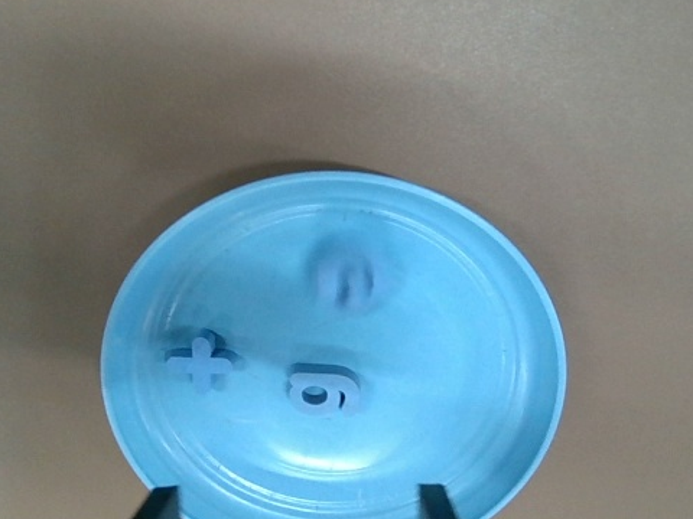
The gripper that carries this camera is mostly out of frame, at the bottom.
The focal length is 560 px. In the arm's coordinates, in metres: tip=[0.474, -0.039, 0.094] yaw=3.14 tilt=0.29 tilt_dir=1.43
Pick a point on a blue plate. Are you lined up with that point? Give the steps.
Blue plate: pixel (329, 340)
Going straight down, the gripper lands at: (318, 351)
Error right in the image ≈ 0.006 m
Error up in the image ≈ 0.006 m
Image right, in the arm's axes = (cos(yaw), sin(yaw)) = (cos(3.14), sin(3.14)) = (-1.000, 0.002)
Image up, in the arm's axes = (-sin(yaw), cos(yaw)) = (-0.002, -1.000)
Move = error right · image right + error up · image up = 0.006 · (-1.000, 0.002) + 0.006 · (-0.002, -1.000) = (-0.006, -0.006) m
Goal = tip + move = (0.474, -0.039) + (-0.006, -0.006) = (0.468, -0.045) m
Length of the move = √((-0.006)² + (-0.006)²) = 0.008 m
Lined up (within 0.02 m)? 0.008 < 0.02, so yes
